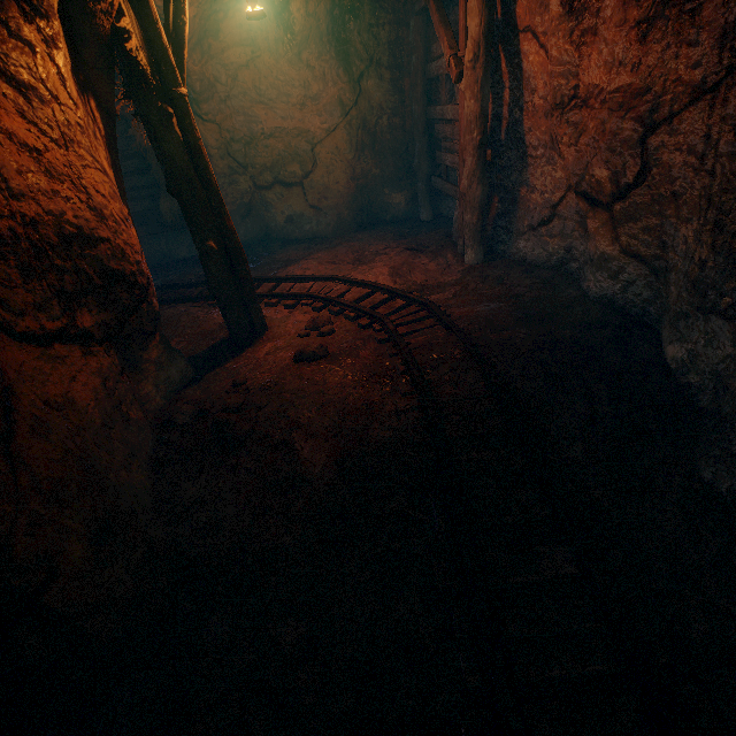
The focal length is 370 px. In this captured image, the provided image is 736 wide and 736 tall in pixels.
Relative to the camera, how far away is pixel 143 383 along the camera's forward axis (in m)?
4.24

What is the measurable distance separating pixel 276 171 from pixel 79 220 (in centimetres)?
689

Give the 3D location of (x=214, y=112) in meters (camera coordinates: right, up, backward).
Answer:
(-3.25, 5.42, -7.79)

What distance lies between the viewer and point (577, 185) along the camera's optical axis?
4543mm

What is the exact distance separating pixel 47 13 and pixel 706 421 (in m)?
5.94

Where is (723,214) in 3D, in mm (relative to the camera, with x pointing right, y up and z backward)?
(2975, 1283, -3076)

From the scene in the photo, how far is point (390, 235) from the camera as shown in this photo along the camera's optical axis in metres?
8.73

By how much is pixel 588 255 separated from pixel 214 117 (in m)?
7.86

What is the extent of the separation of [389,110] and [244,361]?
23.2 ft

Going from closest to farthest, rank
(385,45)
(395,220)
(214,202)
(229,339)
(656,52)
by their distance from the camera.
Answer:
(656,52), (214,202), (229,339), (385,45), (395,220)

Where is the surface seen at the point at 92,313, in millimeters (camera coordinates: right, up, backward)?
(-2397, 475, -3203)

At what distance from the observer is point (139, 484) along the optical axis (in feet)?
10.2

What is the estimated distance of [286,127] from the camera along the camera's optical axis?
8203 mm

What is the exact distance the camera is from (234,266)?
4.95m

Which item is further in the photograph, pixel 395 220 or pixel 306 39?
pixel 395 220

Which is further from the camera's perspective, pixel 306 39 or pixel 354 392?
pixel 306 39

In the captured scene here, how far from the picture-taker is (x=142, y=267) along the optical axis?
3781mm

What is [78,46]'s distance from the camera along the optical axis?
3201mm

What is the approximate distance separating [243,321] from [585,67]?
494 cm

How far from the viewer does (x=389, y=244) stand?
8.00 m

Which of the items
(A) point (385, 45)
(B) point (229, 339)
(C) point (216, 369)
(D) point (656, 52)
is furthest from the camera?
(A) point (385, 45)

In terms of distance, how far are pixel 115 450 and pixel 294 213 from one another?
7816 mm

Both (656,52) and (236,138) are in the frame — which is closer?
(656,52)
